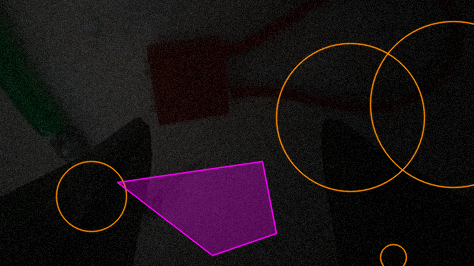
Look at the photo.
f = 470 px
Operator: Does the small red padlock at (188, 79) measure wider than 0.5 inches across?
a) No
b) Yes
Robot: b)
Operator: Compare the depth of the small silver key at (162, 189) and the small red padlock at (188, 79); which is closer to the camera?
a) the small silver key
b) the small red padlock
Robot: b)
